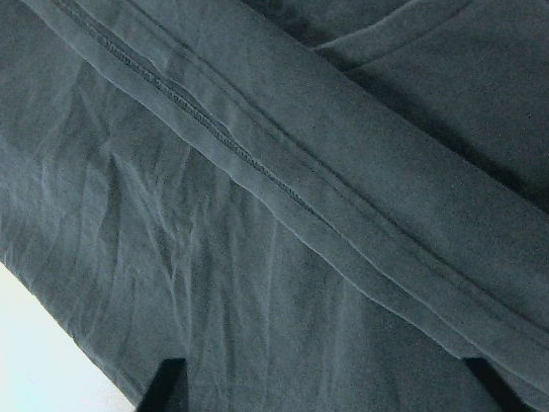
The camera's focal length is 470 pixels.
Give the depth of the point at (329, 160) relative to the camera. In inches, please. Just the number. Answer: 8.6
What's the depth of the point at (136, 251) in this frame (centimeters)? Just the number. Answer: 30.6
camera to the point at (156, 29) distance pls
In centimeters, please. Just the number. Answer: 26.7
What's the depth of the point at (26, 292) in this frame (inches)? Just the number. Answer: 15.1
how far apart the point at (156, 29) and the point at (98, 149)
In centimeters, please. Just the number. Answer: 8.9
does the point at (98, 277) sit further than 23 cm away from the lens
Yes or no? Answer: Yes.
